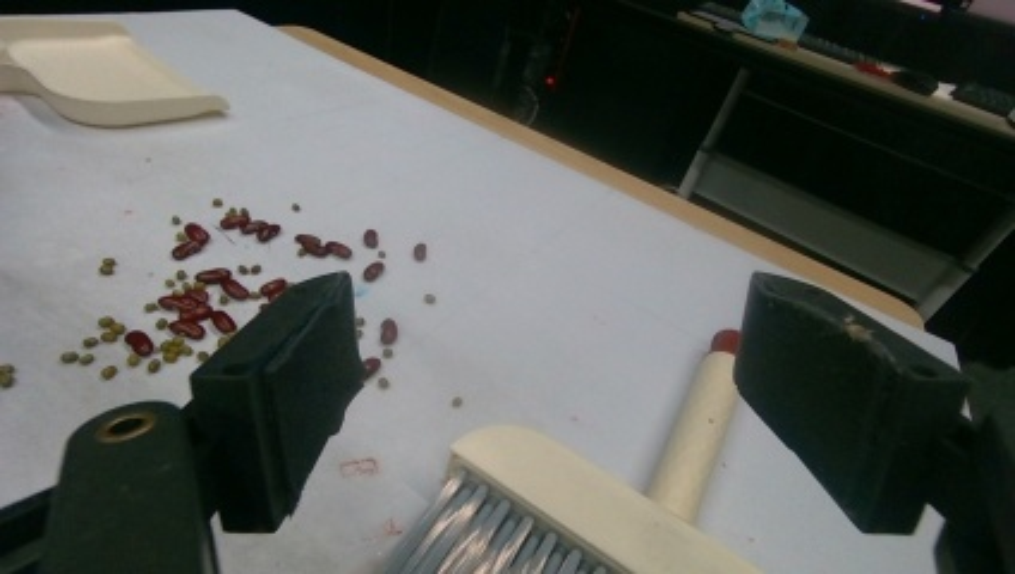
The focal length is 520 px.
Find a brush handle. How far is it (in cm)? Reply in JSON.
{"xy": [685, 467], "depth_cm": 22.9}
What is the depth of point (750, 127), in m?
1.538
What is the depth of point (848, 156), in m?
1.440
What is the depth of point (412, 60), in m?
1.601
